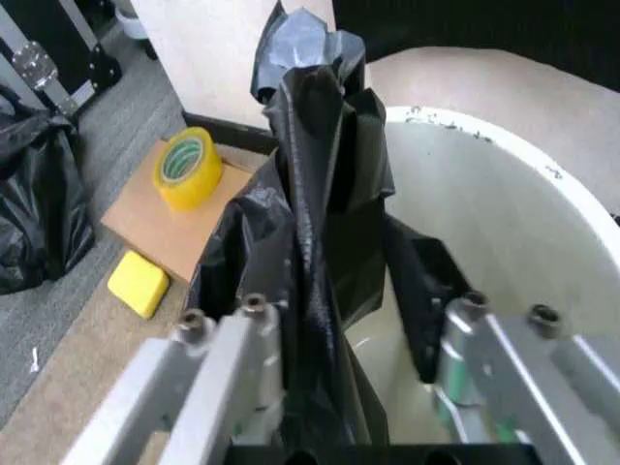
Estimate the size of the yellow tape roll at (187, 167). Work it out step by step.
Physical span ≈ 12.9 cm
Opposite edges: (168, 143), (209, 195)
Apparent span = √((209 - 168)² + (195 - 143)²) = 66 px
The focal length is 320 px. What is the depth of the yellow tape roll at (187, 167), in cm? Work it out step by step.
Distance from the camera = focal length · physical span / apparent span = 320 · 12.9 / 66 = 62.5 cm
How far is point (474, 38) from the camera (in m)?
0.299
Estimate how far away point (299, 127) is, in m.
0.126
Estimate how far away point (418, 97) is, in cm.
38.9
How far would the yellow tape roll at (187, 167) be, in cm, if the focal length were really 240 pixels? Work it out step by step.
Distance from the camera = focal length · physical span / apparent span = 240 · 12.9 / 66 = 46.9 cm
